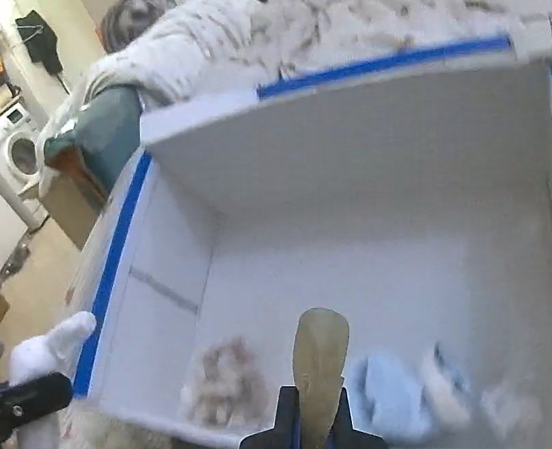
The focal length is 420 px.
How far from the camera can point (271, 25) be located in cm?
121.8

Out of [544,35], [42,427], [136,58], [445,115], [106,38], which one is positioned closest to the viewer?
[42,427]

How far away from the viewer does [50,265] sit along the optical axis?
209.0cm

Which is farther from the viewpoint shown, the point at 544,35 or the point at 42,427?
the point at 544,35

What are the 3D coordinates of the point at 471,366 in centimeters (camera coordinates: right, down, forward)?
(13.4, 9.5, 25.4)

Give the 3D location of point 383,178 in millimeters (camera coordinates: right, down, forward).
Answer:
(91, -41, 351)

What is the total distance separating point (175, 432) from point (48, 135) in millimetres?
870

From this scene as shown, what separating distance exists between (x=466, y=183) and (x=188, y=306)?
0.276 m

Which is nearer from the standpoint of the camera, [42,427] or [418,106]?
[42,427]

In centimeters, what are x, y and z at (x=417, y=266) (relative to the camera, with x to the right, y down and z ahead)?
(11.0, 3.1, 31.5)

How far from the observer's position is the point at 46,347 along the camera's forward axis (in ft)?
0.617

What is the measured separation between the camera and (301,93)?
11.57 inches

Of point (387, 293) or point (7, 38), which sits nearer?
point (387, 293)

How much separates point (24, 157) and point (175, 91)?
98.54 inches

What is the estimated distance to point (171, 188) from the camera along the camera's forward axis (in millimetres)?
393

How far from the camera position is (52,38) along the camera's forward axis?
288.9 cm

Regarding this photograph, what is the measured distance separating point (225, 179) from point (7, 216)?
276.0 cm

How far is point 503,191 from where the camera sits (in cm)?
30.9

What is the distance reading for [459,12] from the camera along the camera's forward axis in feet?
2.925

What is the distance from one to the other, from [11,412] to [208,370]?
0.175m

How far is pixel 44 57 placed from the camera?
2876mm

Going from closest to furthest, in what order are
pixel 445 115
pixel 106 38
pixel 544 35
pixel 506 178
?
pixel 544 35 → pixel 445 115 → pixel 506 178 → pixel 106 38

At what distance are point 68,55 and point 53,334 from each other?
12.037 feet
